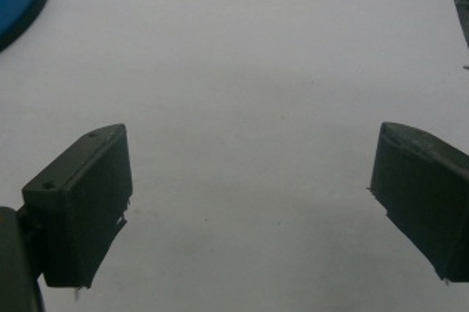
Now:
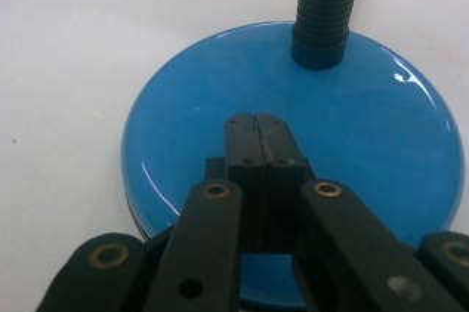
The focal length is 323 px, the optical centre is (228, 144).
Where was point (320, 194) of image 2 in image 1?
on the gripper
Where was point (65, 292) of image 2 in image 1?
on the gripper
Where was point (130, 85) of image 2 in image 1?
out of view
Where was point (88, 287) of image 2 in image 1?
on the gripper
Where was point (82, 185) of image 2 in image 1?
out of view
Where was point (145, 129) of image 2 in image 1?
out of view
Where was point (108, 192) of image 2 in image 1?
out of view
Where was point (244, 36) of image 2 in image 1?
out of view
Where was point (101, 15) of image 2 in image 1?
out of view
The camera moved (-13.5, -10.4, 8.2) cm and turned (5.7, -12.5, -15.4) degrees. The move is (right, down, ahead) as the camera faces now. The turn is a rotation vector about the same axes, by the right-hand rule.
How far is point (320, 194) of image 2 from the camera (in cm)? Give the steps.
In image 1: it moves with the camera, so can't triangulate
Depth: about 7.2 cm
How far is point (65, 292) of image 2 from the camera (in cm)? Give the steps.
In image 1: it moves with the camera, so can't triangulate
Depth: about 5.0 cm
